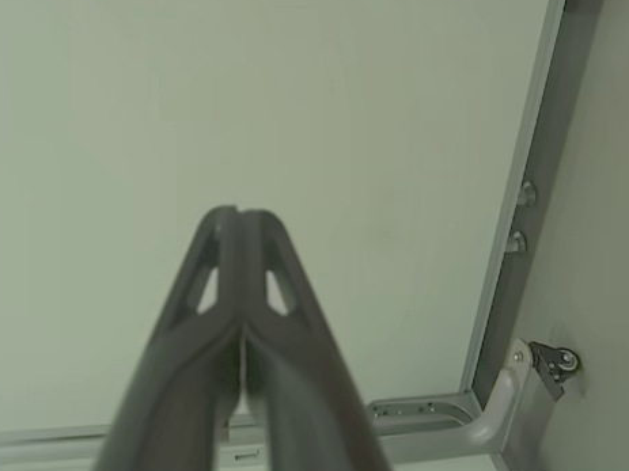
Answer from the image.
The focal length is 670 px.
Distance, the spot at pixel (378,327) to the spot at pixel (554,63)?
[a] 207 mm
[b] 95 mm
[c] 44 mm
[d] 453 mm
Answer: [d] 453 mm
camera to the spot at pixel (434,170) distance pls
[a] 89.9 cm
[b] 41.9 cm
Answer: [a] 89.9 cm
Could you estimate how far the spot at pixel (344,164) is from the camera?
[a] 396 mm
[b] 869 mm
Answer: [b] 869 mm
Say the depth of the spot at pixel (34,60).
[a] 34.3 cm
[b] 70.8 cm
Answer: [b] 70.8 cm
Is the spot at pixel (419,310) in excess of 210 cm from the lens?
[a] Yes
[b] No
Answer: [b] No
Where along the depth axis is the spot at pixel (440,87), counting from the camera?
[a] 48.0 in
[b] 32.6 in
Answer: [b] 32.6 in
